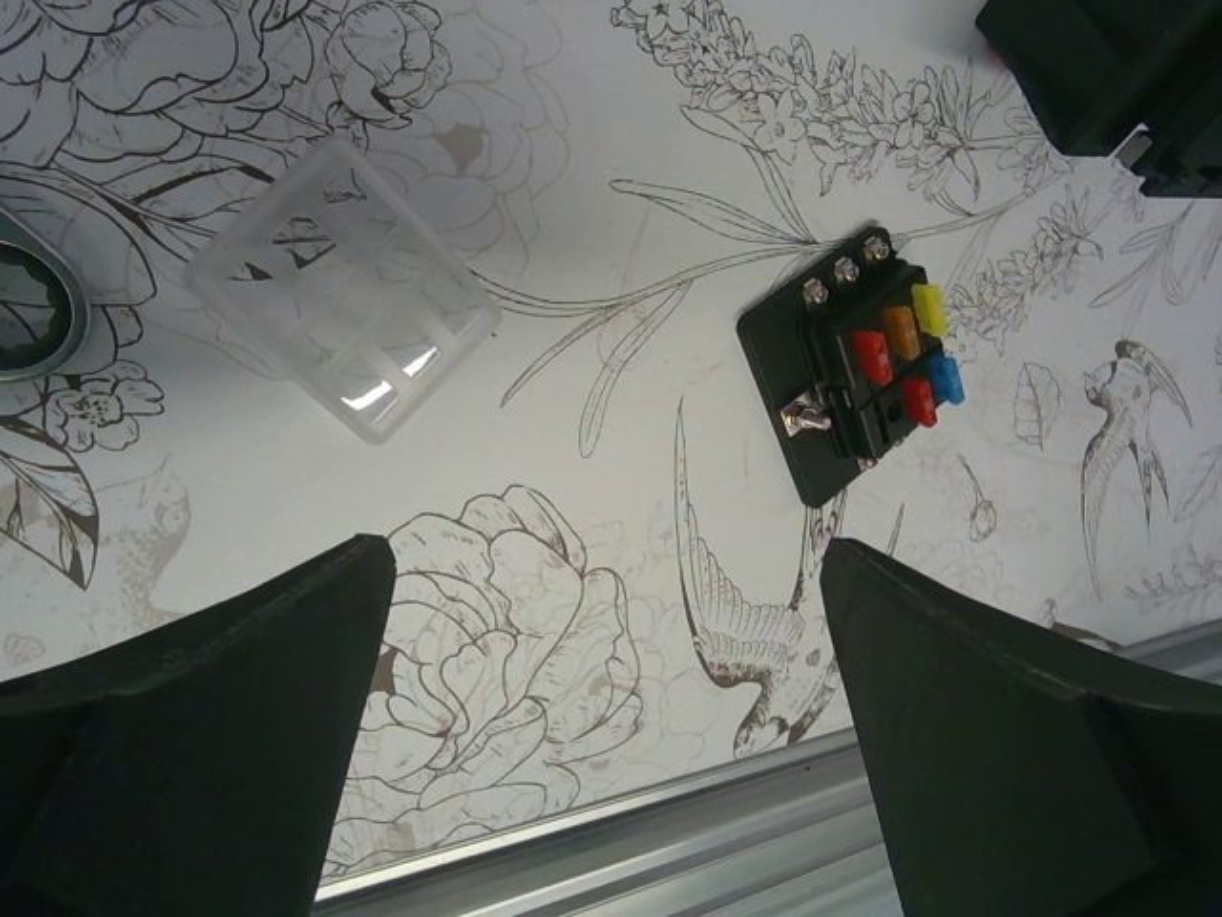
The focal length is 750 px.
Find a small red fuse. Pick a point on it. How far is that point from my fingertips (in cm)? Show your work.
Where the fingertips would meet: at (580, 551), depth ≈ 15.0 cm
Small red fuse: at (867, 342), depth ≈ 25.0 cm
Forward = object depth - fingertip depth = 25.0 - 15.0 = 10.0 cm
Right of the fingertips ≈ 9.2 cm
Down from the fingertips ≈ -5.8 cm
Straight-line distance = √(forward² + right² + down²) = √(10.0² + 9.2² + (-5.8)²) = 14.8 cm
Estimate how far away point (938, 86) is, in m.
0.27
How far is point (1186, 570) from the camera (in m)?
0.48
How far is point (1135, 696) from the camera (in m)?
0.07
